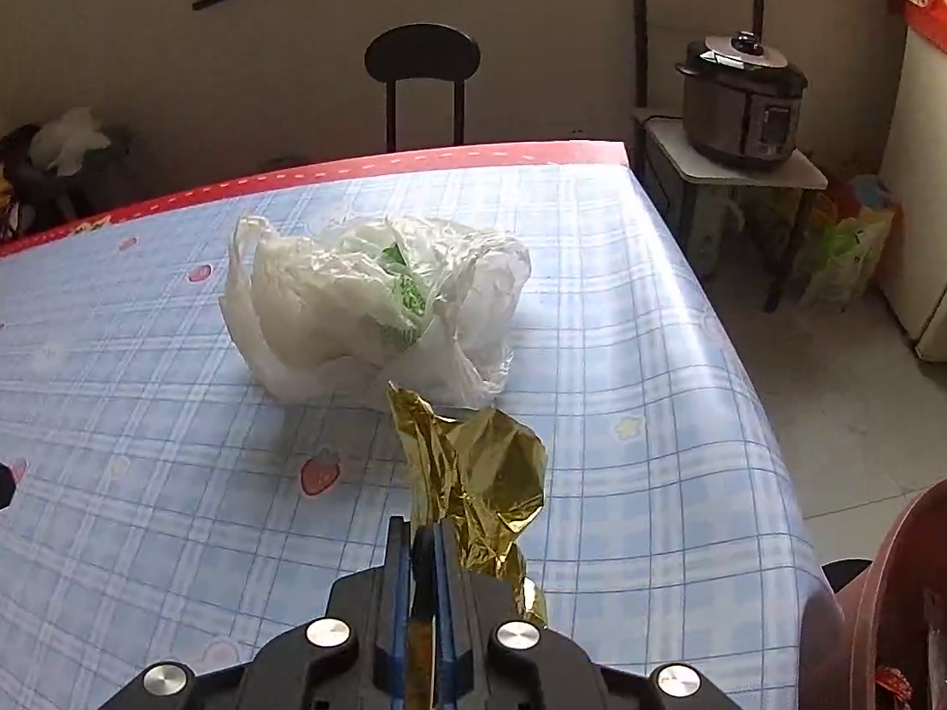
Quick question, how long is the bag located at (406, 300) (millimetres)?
approximately 176 mm
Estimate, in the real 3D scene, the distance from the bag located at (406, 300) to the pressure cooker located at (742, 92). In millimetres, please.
approximately 958 mm
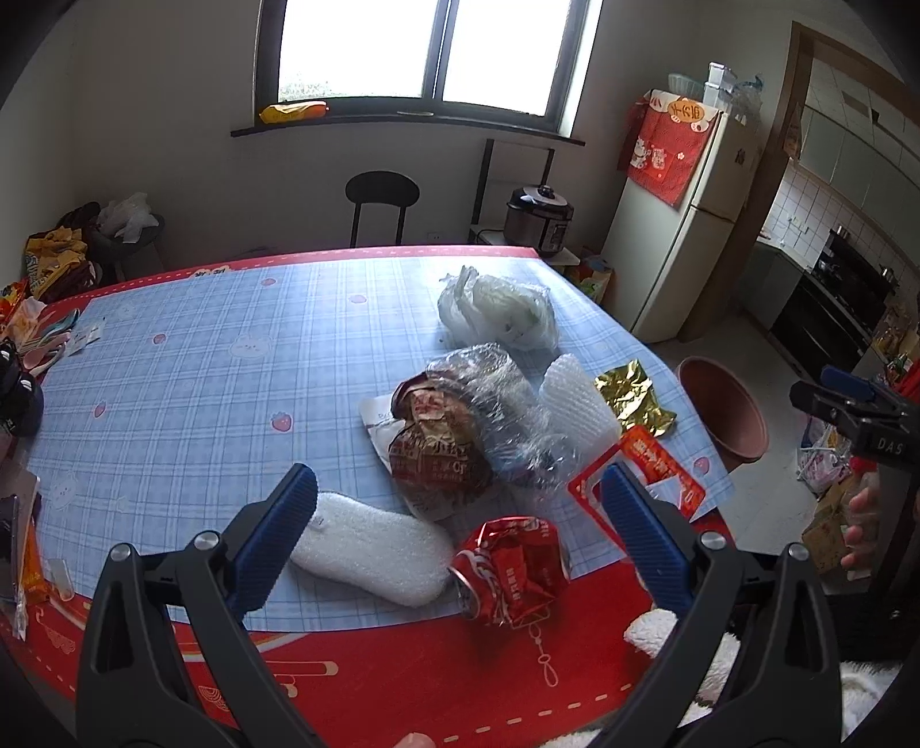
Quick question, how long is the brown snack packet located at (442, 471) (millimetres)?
approximately 140 mm
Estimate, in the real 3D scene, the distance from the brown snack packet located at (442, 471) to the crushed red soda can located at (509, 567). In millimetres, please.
approximately 104 mm
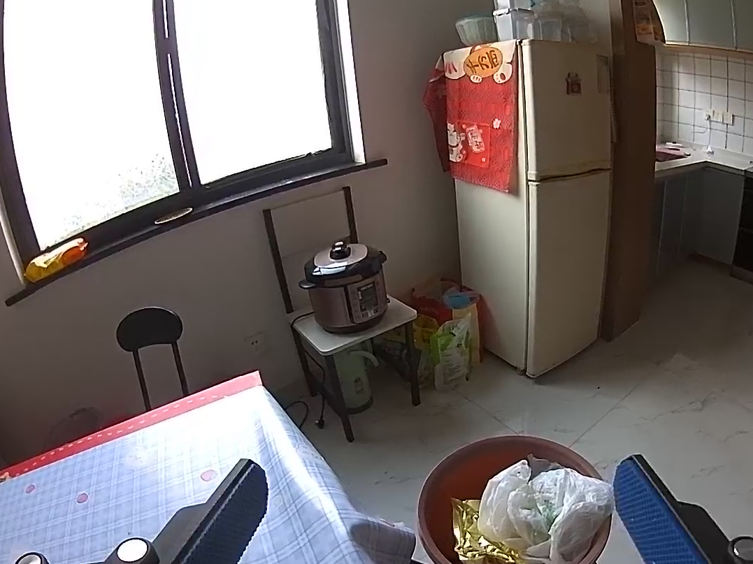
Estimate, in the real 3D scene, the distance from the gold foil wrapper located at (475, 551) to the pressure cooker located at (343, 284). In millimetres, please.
approximately 1032 mm
